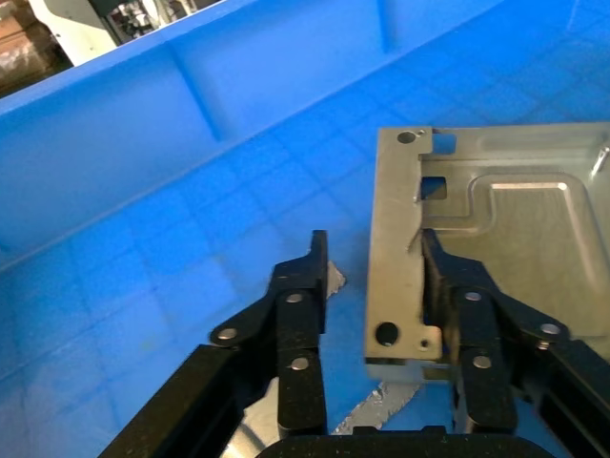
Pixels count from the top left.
how far away is the spot at (30,248) from the spot at (343,165)
A: 94 centimeters B: 59 centimeters C: 36 centimeters D: 23 centimeters
-> D: 23 centimeters
I want to know how far the spot at (343,165) is from the camera.
A: 19 centimeters B: 44 centimeters C: 29 centimeters D: 13 centimeters
-> C: 29 centimeters
Okay, the spot at (48,290) versus the spot at (81,407): which one's closer to the camera?
A: the spot at (81,407) B: the spot at (48,290)
-> A: the spot at (81,407)
The spot at (48,290) is how far from the spot at (85,217)?
A: 6 centimeters B: 3 centimeters
-> A: 6 centimeters
How far does the spot at (30,248) lie from the point of view of this shot?
A: 71 centimeters B: 31 centimeters C: 108 centimeters D: 47 centimeters
-> B: 31 centimeters
What's the camera's distance to the spot at (288,159)?
A: 31 centimeters B: 52 centimeters
-> A: 31 centimeters
